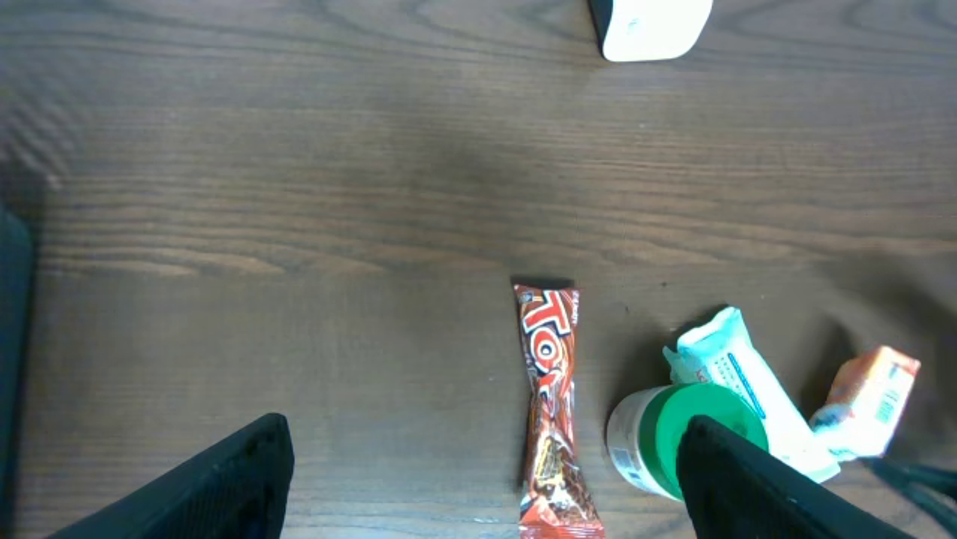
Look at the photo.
(1) How far past the fingertips, in the pointing direction, is the crinkly packet at column 559, row 515? [centimeters]
Solution: 12.6 centimeters.
(2) Which way, up or down in the wrist camera picture, should the jaws move so they point straight at the crinkly packet at column 559, row 515?
Solution: Down.
(3) Please say whether the crinkly packet at column 559, row 515 lies to the right of the robot's hand. Return a boolean.
Solution: True
